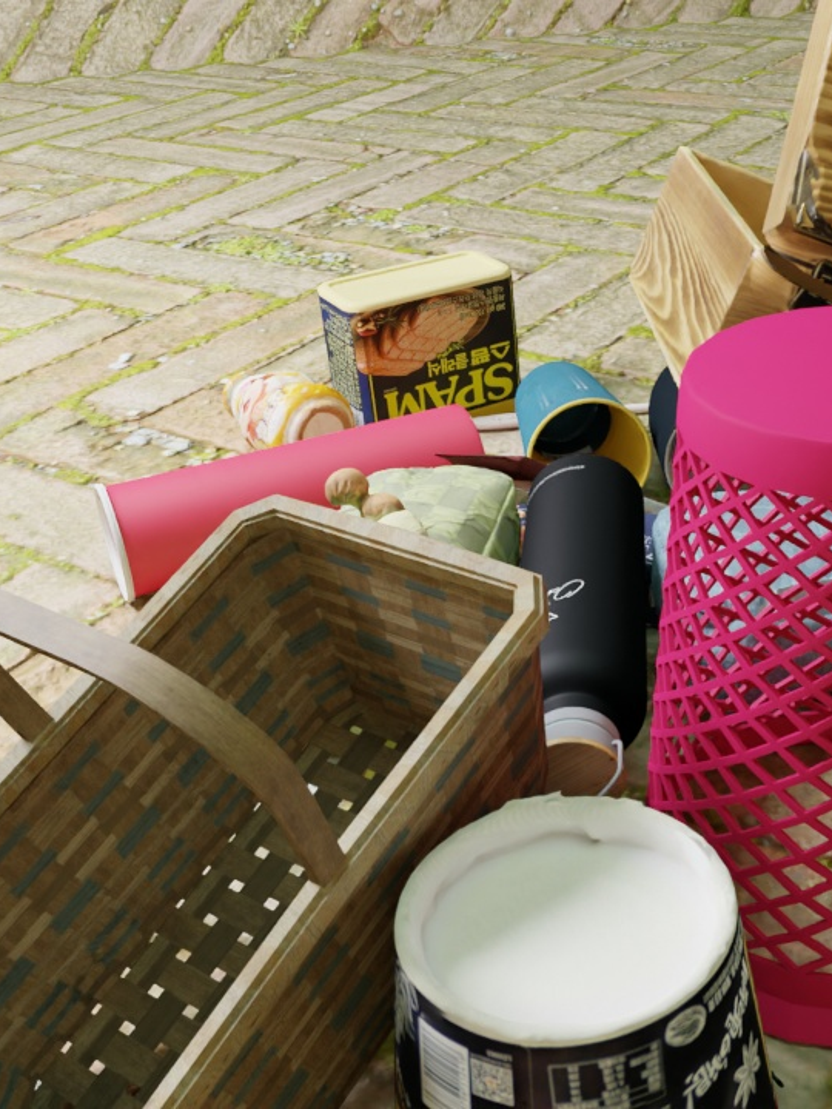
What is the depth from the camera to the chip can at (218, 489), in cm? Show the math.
Edge pixels: (108, 538), (483, 450)
True span parallel to the image plane ≈ 23.0 cm
Apparent span = √((483 − 108)² + (538 − 450)²) = 385 px
Focal length ≈ 1410 px
Depth = focal length × true span ÷ apparent span = 1410 × 23.0 ÷ 385 = 84.2 cm
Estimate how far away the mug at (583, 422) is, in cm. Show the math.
Edge pixels: (514, 406), (650, 440)
True span parallel to the image plane ≈ 9.1 cm
Apparent span = √((650 − 514)² + (440 − 406)²) = 140 px
Depth = focal length × true span ÷ apparent span = 1410 × 9.1 ÷ 140 = 91.7 cm
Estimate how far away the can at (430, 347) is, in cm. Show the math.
Edge pixels: (323, 333), (516, 333)
True span parallel to the image plane ≈ 13.7 cm
Apparent span = 516 − 323 = 193 px
Depth = focal length × true span ÷ apparent span = 1410 × 13.7 ÷ 193 = 100.1 cm
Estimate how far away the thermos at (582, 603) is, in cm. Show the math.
Edge pixels: (576, 452), (611, 792)
True span parallel to the image plane ≈ 15.5 cm
Apparent span = √((611 − 576)² + (792 − 452)²) = 342 px
Depth = focal length × true span ÷ apparent span = 1410 × 15.5 ÷ 342 = 63.9 cm
